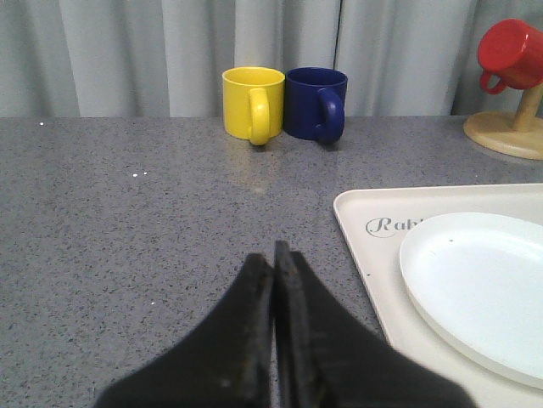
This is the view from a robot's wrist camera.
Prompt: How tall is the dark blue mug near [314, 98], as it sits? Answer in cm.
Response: 7.9 cm

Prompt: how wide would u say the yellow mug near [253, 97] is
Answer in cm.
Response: 8.4 cm

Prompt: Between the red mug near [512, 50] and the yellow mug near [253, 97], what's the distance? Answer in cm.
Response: 31.9 cm

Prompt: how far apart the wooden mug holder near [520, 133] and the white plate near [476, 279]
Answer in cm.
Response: 34.8 cm

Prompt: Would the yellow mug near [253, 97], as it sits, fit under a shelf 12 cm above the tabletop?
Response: yes

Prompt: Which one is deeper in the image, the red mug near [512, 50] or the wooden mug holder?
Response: the wooden mug holder

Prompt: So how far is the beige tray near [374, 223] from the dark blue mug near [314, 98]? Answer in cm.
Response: 21.4 cm

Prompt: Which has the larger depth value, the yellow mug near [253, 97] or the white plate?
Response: the yellow mug

